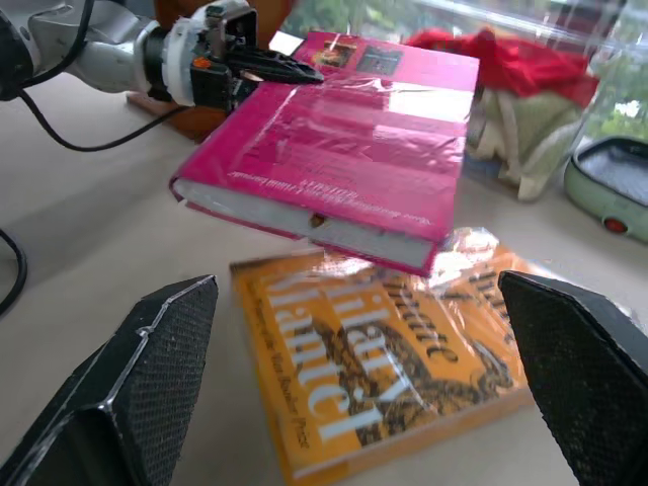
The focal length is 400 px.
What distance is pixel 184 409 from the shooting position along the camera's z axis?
0.080m

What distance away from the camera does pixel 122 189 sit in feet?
1.274

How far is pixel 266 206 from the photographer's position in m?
0.205

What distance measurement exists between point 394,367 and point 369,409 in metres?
0.034

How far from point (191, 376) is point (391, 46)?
345 mm

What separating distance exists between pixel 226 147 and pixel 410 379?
6.94 inches

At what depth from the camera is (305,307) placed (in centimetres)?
27.4

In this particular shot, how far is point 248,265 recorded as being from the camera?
0.298 metres

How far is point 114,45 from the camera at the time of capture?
1.011 feet

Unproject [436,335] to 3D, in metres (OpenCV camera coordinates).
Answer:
(0.080, 0.062, 0.267)

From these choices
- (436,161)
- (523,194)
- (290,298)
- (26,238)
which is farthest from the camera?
(523,194)

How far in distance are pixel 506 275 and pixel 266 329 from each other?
0.185 metres

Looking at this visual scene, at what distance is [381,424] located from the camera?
0.715 feet

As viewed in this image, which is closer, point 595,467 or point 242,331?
point 595,467

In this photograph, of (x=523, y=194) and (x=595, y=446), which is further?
(x=523, y=194)

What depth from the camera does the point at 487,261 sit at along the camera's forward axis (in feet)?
1.072

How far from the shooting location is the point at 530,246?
1.271 ft

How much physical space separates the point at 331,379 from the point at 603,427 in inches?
7.18

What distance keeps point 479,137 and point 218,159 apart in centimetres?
33.7

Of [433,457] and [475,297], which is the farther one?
[475,297]

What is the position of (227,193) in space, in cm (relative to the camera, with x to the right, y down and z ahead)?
(-4.7, -2.5, 20.7)

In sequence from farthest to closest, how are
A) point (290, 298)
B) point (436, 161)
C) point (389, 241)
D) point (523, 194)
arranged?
point (523, 194)
point (290, 298)
point (436, 161)
point (389, 241)

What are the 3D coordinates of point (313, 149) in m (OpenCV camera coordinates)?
(-0.003, -0.055, 0.236)
